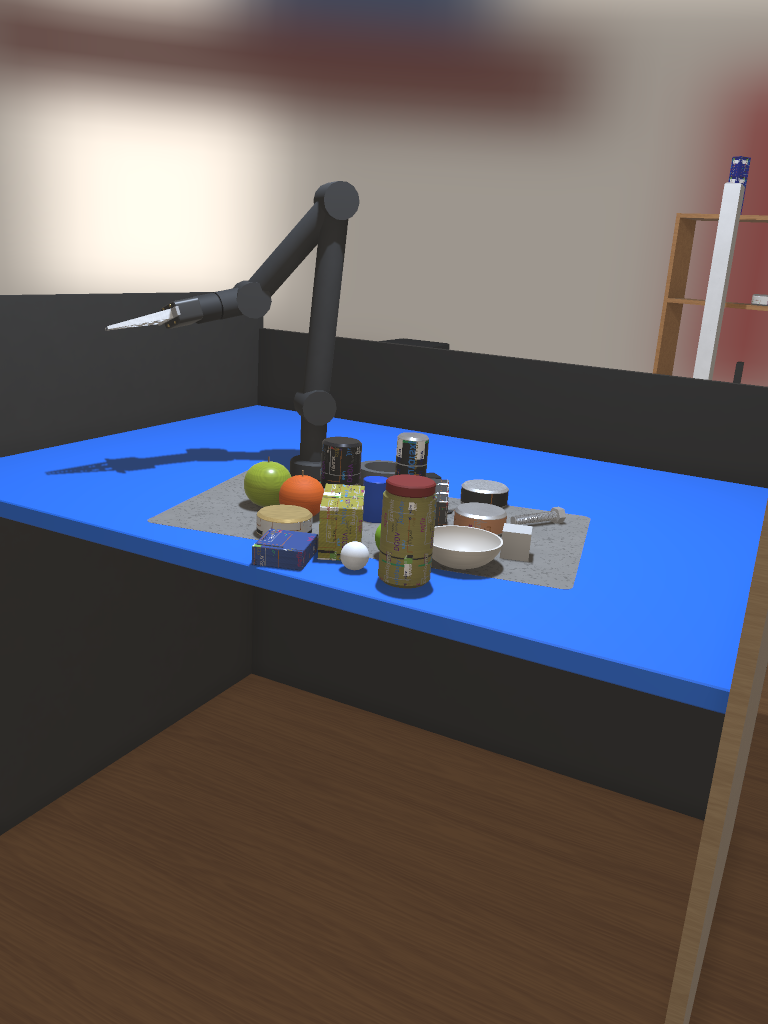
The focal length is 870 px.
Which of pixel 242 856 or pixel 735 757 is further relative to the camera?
pixel 242 856

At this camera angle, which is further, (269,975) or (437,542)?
(269,975)

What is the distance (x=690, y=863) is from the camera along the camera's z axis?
6.281 feet

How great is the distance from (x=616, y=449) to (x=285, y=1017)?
51.35 inches

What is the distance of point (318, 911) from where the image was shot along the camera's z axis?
5.596 feet

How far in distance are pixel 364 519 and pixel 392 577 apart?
0.292 metres

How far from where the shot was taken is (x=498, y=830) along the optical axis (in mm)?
1983

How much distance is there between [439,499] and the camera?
4.340 ft

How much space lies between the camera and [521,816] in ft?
6.686

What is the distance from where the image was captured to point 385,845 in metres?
1.908

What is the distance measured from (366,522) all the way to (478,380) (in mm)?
775

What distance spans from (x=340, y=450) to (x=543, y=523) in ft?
1.209

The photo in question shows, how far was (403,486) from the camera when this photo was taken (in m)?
1.118

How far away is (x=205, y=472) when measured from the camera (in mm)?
1669

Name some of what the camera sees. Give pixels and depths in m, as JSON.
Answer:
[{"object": "bowl", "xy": [464, 542], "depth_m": 1.306}]

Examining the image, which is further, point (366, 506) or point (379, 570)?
point (366, 506)

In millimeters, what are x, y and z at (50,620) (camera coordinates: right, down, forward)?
(-715, 233, 1871)

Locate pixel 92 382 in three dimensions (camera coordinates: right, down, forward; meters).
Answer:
(-0.618, -0.274, 1.850)
